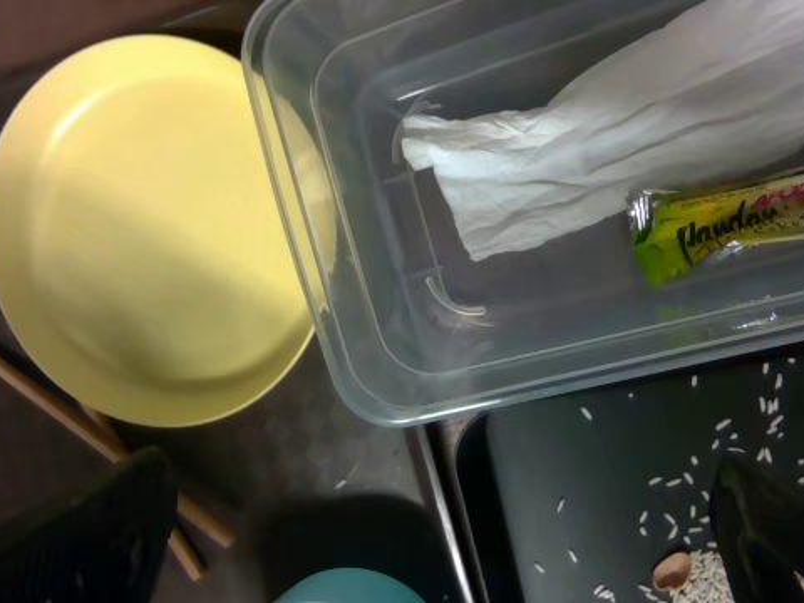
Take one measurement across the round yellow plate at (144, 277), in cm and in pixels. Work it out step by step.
Real size ≈ 18.5 cm
Edge pixels: (82, 52), (186, 424)
Size in pixels = sqrt((186 - 82)^2 + (424 - 52)^2) = 386 px
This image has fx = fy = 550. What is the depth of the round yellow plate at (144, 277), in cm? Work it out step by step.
Distance = focal length * real size / size in pixels = 550 * 18.5 / 386 = 26.4 cm
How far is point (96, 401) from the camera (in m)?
0.275
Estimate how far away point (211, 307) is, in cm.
27.6
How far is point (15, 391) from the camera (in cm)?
30.1
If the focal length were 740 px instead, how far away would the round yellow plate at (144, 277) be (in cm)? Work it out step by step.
Distance = focal length * real size / size in pixels = 740 * 18.5 / 386 = 35.5 cm
